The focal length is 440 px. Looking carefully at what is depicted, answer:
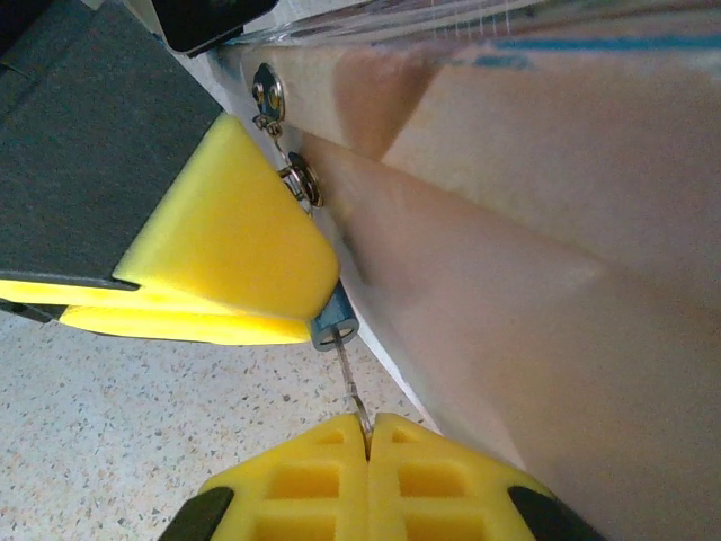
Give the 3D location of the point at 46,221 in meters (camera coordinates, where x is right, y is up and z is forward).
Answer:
(-0.052, 0.009, 0.072)

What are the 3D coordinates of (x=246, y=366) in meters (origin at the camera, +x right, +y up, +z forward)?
(-0.060, -0.048, 0.229)

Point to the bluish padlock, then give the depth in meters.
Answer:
(335, 327), 0.092 meters

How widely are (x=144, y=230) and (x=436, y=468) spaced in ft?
0.206

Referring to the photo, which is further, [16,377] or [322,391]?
[16,377]

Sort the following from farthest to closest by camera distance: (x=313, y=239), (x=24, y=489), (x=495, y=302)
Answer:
(x=24, y=489) > (x=313, y=239) > (x=495, y=302)

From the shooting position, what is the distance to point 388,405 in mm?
192

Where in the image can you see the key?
(353, 389)

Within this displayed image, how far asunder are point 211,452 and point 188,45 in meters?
0.170

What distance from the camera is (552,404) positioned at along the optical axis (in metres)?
0.061

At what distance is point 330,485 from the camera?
0.237 feet

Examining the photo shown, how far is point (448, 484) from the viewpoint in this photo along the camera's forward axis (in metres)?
0.073

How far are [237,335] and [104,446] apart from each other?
0.186 m

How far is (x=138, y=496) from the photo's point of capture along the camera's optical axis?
0.666 ft

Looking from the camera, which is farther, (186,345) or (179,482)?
(186,345)

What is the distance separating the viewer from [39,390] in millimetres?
268

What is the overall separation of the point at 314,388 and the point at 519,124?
0.602 feet

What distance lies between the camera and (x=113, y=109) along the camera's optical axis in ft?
0.256

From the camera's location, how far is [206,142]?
0.080 metres
